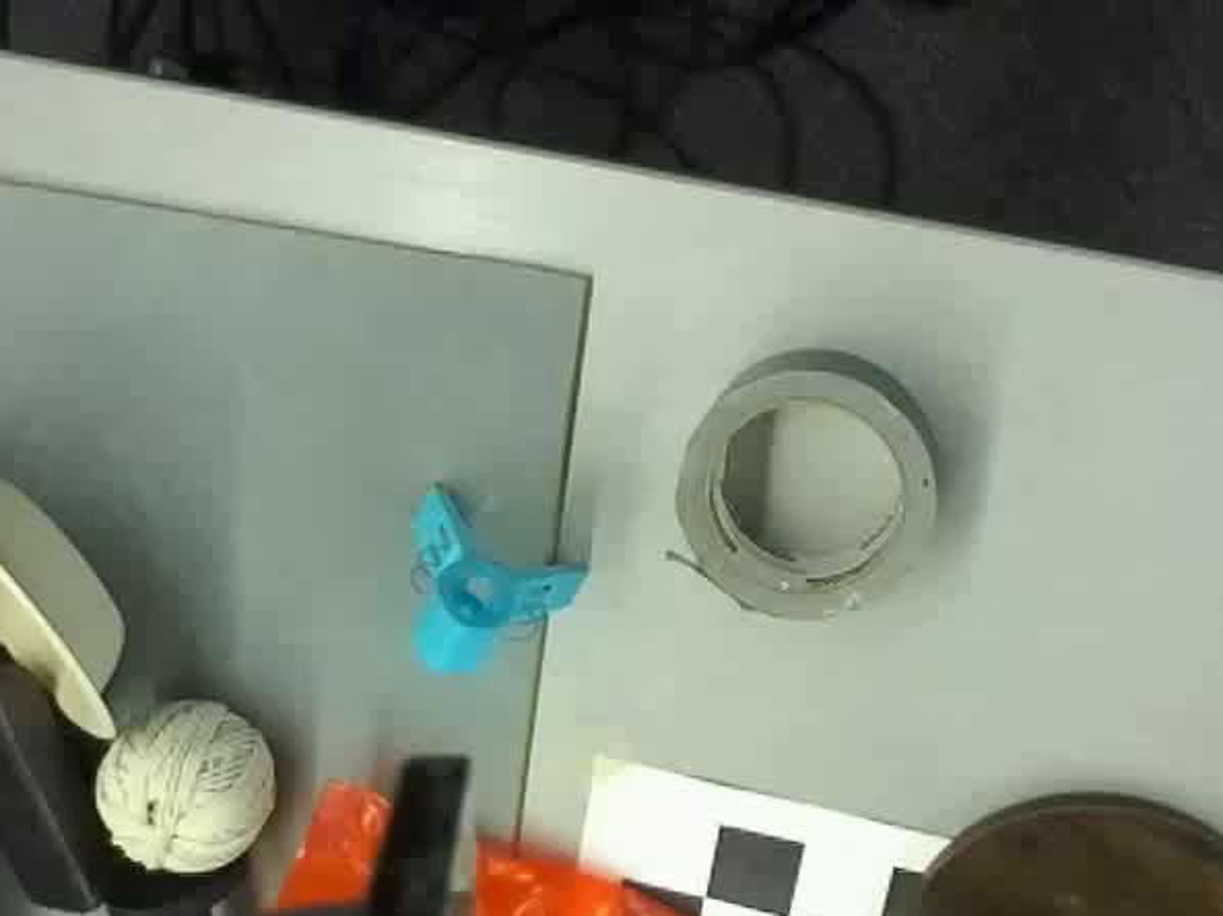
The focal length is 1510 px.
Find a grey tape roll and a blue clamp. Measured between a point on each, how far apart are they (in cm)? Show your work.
Grey tape roll: pixel (799, 586), depth ≈ 62.5 cm
Blue clamp: pixel (487, 597), depth ≈ 63.6 cm
Difference across the image ≈ 13.0 cm
Depth difference = 63.6 - 62.5 = 1.1 cm
Distance = √(difference across the image² + depth difference²) = √(13.0² + 1.1²) = 13.0 cm
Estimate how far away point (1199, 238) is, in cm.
132.7
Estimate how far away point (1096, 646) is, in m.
0.640
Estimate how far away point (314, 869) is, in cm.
73.4
